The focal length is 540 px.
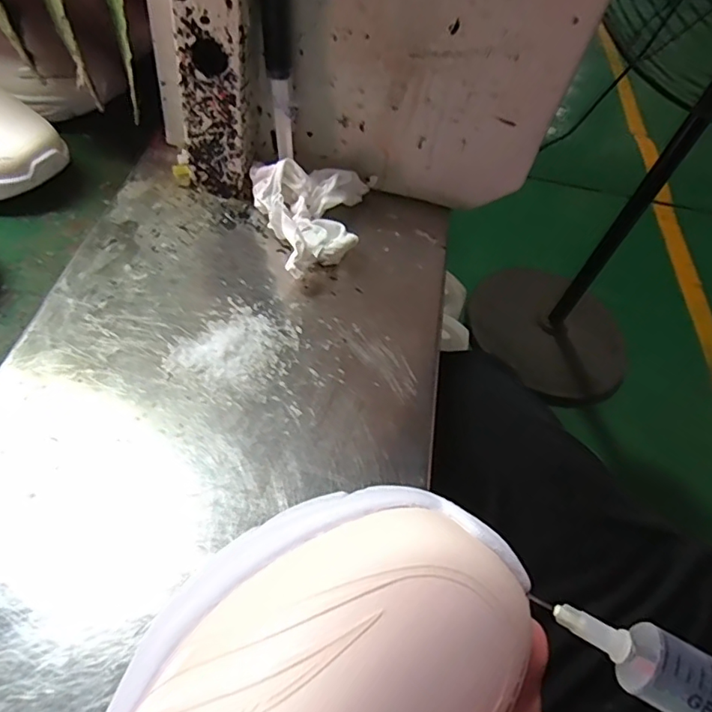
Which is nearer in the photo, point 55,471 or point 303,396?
point 55,471

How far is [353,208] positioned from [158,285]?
15.4cm

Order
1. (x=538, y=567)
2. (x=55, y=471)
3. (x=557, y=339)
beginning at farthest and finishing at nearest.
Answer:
(x=557, y=339) → (x=538, y=567) → (x=55, y=471)

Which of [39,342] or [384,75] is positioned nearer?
[39,342]

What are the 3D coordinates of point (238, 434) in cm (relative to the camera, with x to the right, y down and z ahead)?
(-6.1, 4.1, 28.0)

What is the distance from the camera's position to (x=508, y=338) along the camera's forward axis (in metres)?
1.30

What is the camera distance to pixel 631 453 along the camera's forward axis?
1.21m

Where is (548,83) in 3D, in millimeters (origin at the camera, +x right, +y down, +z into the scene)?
(120, -170, 339)

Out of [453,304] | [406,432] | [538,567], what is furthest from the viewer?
[453,304]

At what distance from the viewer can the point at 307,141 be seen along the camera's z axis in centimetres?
39.4

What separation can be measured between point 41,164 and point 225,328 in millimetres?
194

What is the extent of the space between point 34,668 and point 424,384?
0.742 ft

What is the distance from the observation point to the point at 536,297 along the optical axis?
4.420 feet

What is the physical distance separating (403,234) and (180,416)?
0.21 meters

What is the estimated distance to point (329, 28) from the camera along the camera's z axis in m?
0.33

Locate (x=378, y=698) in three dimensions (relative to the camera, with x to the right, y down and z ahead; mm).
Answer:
(5, 70, 109)

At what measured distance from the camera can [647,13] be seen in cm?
74.1

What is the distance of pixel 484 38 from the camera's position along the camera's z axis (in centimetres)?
32.4

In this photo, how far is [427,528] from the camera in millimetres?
123

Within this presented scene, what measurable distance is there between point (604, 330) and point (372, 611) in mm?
1427

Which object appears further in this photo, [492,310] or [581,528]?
[492,310]

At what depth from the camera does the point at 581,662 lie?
328 mm

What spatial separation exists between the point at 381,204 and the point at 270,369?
17.9 centimetres
